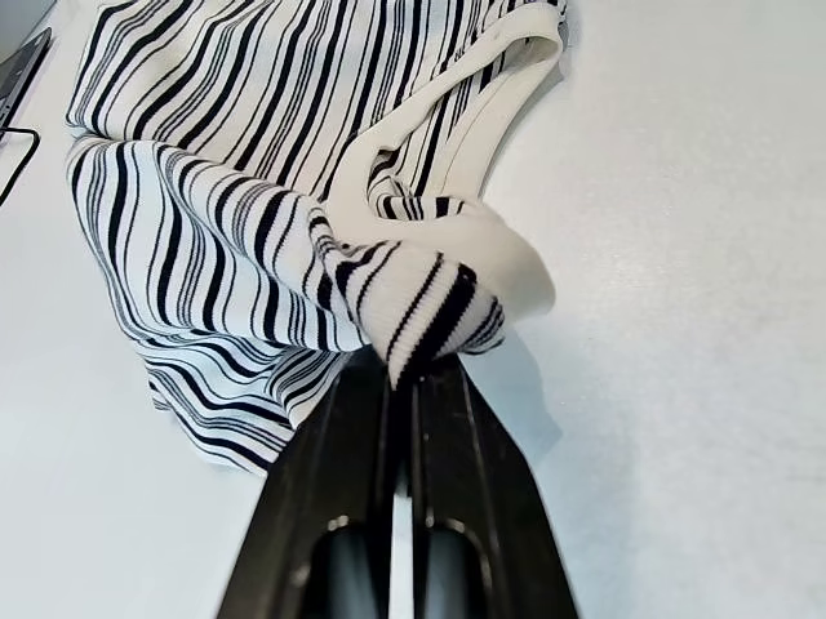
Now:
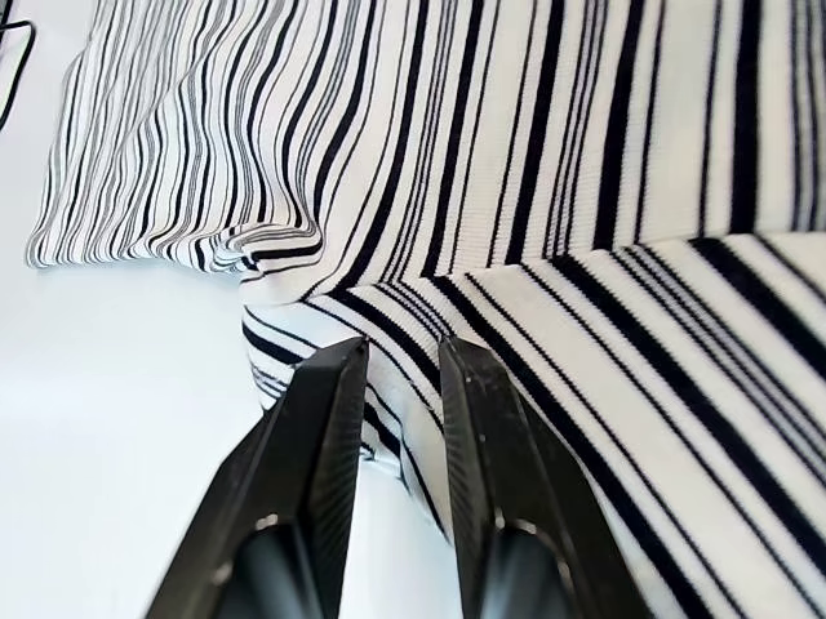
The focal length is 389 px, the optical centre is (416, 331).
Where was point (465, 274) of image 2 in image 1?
hidden
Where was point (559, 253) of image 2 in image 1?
moved
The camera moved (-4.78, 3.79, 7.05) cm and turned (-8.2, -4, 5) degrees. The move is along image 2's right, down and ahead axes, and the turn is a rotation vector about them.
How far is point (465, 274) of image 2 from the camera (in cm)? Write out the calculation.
Same point in image 1: hidden, so can't triangulate
Estimated depth ≈ 10.4 cm
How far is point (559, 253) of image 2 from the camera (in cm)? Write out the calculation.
Same point in image 1: it moved, so can't triangulate
Estimated depth ≈ 9.8 cm
